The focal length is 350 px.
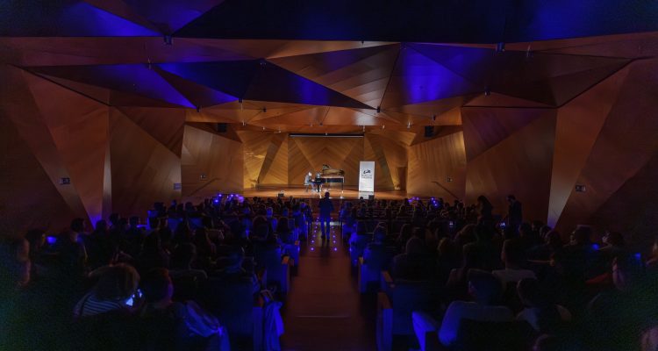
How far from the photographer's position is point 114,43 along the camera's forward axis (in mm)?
6289

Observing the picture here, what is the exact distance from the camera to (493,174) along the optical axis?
1330 centimetres

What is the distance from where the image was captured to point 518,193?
1157cm

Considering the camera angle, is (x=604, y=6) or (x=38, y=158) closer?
(x=604, y=6)

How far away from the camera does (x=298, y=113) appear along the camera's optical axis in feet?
50.5

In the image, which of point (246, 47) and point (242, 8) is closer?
point (242, 8)

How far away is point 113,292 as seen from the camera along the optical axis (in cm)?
250

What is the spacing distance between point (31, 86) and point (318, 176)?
18277mm

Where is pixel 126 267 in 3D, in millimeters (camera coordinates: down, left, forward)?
(676, 1492, 2576)

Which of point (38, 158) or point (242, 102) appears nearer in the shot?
point (38, 158)

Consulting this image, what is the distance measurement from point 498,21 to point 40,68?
8946 mm

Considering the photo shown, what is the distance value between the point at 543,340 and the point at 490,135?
12158 millimetres

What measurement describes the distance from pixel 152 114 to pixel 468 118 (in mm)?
12141

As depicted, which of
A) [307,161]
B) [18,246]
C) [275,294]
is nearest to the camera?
[18,246]

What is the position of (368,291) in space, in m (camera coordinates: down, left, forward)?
(2.06, -0.71, 6.19)

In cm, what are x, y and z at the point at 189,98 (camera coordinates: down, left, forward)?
(-241, 437, 1097)

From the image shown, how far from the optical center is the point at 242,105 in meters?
12.9

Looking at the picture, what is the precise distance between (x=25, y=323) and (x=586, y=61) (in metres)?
9.05

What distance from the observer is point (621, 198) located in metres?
7.82

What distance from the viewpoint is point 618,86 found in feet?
23.7

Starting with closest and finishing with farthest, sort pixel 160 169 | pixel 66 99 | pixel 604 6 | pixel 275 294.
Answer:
pixel 604 6
pixel 275 294
pixel 66 99
pixel 160 169

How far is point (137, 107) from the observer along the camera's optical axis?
473 inches

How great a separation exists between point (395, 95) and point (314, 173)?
19.5 metres
